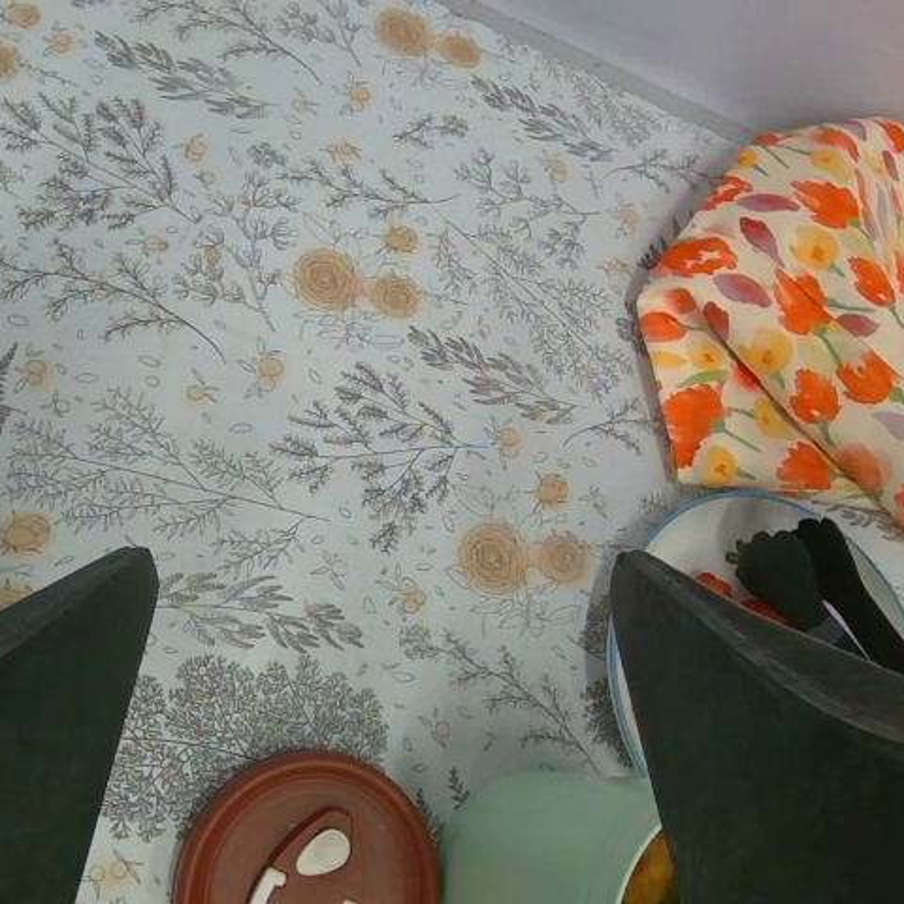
Prompt: With respect to the image's vertical axis, is the plate at (722, 518) displaced down or up from the mint-green cylinder at (548, 833)?
Response: up

Prompt: Is the plate at (722, 518) found to the left or right of the mint-green cylinder at (548, 833) in this wrist-cam image?
Response: right

Prompt: Toward the plate at (722, 518): does the mint-green cylinder at (548, 833) go closer to the camera or farther from the camera?
Response: farther

